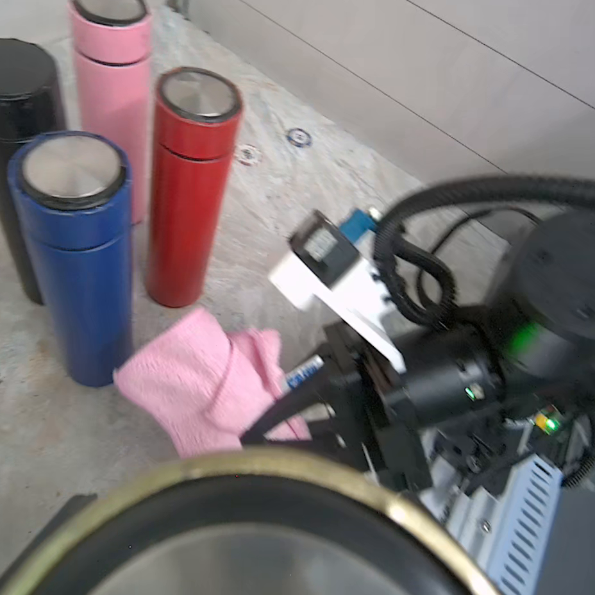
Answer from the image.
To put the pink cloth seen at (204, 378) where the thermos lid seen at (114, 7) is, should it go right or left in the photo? left
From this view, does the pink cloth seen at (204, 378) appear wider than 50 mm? yep
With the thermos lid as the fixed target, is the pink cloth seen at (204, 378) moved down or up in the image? up
